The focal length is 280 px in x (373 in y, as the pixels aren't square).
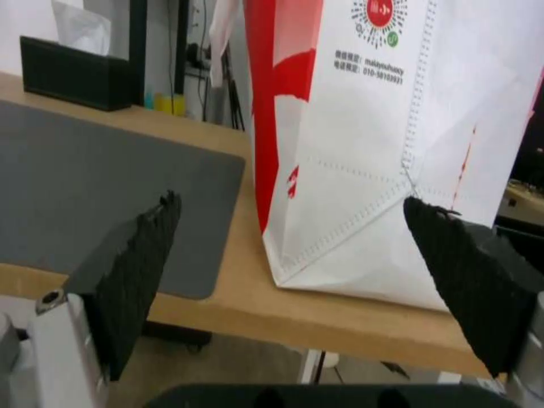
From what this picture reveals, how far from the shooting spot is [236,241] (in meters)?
0.318

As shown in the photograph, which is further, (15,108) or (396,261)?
(15,108)

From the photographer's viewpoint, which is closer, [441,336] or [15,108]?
[441,336]

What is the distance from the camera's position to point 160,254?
4.05 inches

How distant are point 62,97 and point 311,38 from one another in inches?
27.87

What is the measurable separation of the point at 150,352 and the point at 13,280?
1039 mm

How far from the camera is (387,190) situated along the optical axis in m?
0.236

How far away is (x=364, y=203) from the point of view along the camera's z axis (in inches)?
9.39

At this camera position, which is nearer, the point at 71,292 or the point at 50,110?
the point at 71,292

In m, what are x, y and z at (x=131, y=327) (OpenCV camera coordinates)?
(-0.043, 0.029, 0.084)

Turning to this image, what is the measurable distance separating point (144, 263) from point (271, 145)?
18.2 centimetres

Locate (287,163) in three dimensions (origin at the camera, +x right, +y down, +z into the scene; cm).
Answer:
(1.3, -2.7, 24.3)

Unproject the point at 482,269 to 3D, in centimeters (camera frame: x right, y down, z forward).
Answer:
(6.4, 1.5, 8.3)

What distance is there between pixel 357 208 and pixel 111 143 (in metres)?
0.446

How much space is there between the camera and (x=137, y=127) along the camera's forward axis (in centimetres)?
60.8

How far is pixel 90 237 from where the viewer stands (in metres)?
0.273

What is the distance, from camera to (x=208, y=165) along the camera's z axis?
0.511 m

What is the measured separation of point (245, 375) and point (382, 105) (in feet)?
3.717

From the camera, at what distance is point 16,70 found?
788mm

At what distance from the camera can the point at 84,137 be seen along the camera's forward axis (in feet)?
1.580

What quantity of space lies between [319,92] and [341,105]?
0.019 m

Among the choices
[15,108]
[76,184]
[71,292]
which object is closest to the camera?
[71,292]

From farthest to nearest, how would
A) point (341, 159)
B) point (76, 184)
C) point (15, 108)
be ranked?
point (15, 108)
point (76, 184)
point (341, 159)
